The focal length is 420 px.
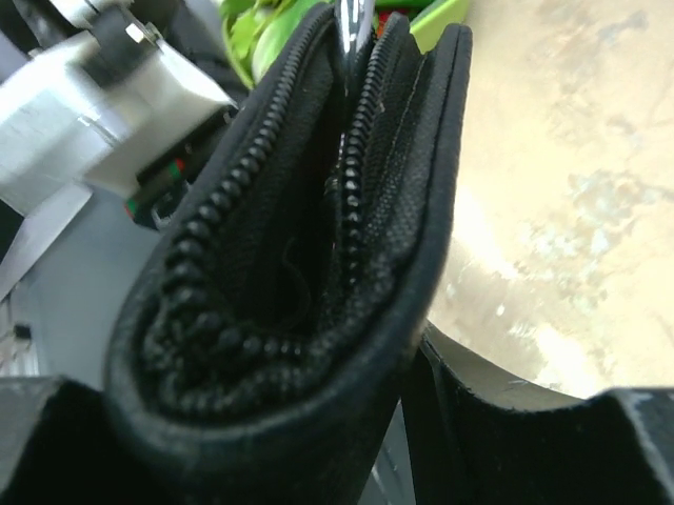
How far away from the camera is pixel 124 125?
0.113 meters

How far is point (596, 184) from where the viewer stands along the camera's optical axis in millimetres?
477

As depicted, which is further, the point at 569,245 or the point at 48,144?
the point at 569,245

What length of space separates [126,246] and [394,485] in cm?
54.4

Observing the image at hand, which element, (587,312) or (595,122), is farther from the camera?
(595,122)

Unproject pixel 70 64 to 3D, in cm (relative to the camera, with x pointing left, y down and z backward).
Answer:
(7.1, -5.0, -10.6)

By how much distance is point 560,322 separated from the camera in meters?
0.445

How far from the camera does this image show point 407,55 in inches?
3.82

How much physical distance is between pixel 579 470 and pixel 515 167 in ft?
1.708

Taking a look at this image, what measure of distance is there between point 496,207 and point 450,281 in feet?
0.355

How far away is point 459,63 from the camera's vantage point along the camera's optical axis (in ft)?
0.322

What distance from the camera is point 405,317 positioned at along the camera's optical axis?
62mm

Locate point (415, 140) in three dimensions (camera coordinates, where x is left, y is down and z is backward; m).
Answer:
(-0.014, -0.023, -0.080)

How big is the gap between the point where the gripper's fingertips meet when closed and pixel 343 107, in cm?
7.9

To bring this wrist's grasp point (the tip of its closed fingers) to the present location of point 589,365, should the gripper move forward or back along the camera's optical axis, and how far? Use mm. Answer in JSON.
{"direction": "forward", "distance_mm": 274}

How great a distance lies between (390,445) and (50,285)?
2.084 feet

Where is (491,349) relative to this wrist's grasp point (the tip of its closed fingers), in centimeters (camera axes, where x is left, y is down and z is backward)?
(-16.4, 8.3, -31.0)

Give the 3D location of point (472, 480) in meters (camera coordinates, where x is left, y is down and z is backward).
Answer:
(-0.024, 0.042, -0.077)

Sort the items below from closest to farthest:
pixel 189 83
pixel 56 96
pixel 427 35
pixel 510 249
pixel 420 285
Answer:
pixel 420 285 → pixel 56 96 → pixel 189 83 → pixel 510 249 → pixel 427 35

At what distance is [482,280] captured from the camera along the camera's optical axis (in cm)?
48.5

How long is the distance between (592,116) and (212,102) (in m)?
0.513

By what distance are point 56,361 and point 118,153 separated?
0.666m

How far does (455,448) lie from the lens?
89mm

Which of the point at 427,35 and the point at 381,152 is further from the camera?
the point at 427,35

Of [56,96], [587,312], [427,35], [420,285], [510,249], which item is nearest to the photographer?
[420,285]

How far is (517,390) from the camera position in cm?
7.2

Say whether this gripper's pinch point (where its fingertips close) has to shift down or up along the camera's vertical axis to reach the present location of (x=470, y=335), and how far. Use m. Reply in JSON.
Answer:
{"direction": "down", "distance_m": 0.069}
